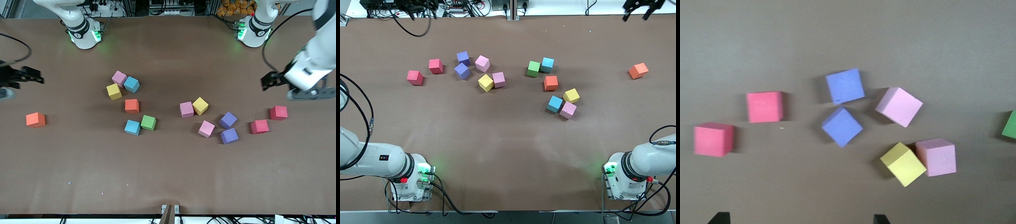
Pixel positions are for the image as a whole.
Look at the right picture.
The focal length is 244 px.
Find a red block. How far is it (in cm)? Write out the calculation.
Location: (713, 139)
Edges: (694, 139), (734, 139)
Apparent span = 734 - 694 = 40 px
Physical span ≈ 8.5 cm
Distance = focal length * physical span / apparent span = 244 * 8.5 / 40 = 51.9 cm
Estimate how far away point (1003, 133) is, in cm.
56.2
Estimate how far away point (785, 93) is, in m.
0.54
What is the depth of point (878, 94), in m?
0.54
